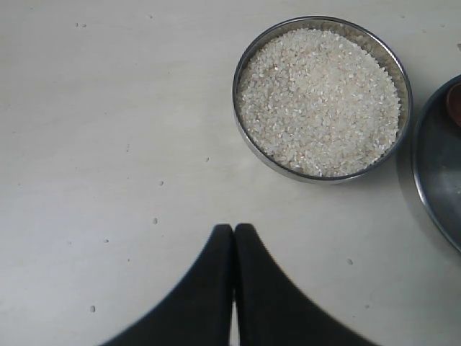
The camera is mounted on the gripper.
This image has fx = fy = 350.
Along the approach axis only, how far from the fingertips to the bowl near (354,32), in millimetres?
~211 mm
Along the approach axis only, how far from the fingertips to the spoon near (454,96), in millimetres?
~230 mm
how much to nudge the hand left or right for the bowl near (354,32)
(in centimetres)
right by 10.2 cm
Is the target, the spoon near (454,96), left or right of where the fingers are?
right
